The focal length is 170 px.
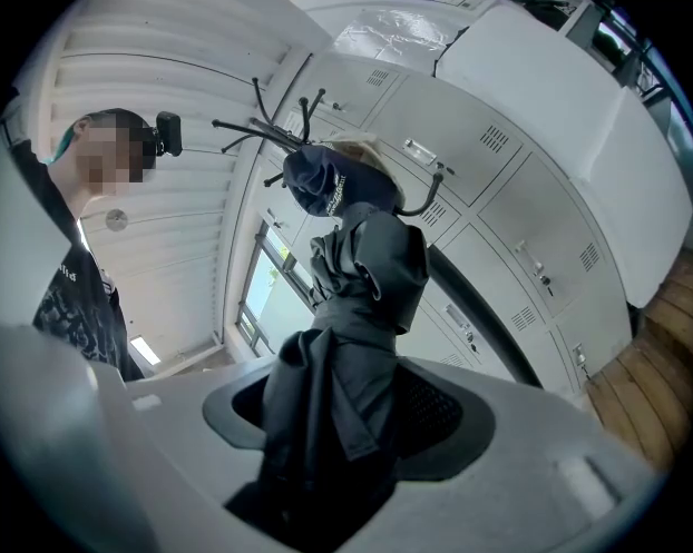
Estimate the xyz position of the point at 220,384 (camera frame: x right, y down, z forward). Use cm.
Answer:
(-5.9, 5.1, 6.0)

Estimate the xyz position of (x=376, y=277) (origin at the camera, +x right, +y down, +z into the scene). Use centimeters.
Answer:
(1.8, 0.1, 10.2)

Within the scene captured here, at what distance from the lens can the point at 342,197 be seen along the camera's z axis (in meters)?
0.279

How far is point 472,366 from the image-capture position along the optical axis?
479 mm

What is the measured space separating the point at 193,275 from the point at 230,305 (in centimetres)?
102.6

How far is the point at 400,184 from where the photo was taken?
1.520 ft

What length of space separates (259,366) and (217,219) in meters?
2.431

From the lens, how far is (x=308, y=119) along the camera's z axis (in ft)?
0.959

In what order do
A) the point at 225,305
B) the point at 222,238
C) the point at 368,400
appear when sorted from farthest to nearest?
the point at 225,305, the point at 222,238, the point at 368,400

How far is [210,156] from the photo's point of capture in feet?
3.757

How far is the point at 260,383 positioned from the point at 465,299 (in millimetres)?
328

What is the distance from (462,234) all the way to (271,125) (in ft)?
2.174

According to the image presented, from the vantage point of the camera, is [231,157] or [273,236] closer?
[231,157]

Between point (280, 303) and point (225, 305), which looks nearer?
point (280, 303)

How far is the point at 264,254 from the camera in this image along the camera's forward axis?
2213 millimetres

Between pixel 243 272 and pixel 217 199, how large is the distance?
123.2 cm

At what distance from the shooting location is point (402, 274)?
0.105m

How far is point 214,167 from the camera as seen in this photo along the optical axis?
1268 mm

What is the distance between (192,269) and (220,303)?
3.442ft

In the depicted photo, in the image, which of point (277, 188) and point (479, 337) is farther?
point (277, 188)

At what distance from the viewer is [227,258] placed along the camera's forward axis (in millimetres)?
2121

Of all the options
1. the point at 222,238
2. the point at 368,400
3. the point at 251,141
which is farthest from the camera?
the point at 222,238

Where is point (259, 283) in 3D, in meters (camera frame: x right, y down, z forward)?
(-1.408, 0.111, 2.528)
